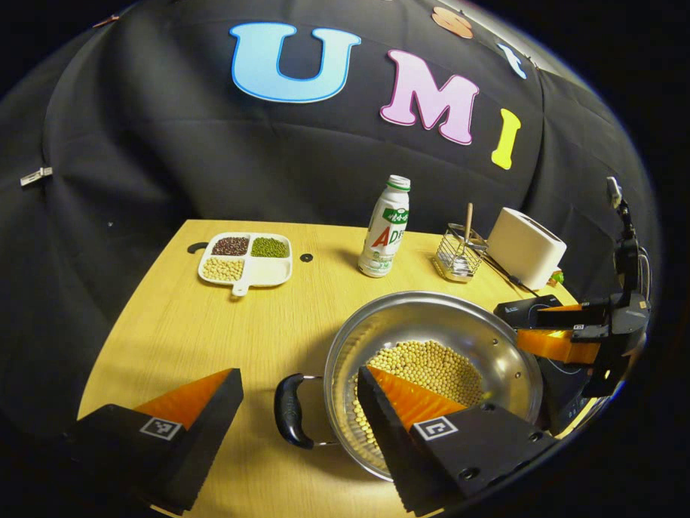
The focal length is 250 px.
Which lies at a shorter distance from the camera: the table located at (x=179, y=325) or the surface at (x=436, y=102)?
The table located at (x=179, y=325).

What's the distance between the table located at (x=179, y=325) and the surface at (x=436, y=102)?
Around 85.7 cm.

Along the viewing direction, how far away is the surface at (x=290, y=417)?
Around 13.6 cm.

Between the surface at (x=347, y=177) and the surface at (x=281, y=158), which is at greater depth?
The surface at (x=347, y=177).

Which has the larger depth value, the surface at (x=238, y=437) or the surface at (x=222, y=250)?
The surface at (x=222, y=250).

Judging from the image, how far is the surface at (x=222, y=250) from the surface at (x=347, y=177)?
Around 38.5 cm.

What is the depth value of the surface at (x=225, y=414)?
Around 9.1 cm.

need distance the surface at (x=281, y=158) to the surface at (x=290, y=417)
Around 56.8 cm.

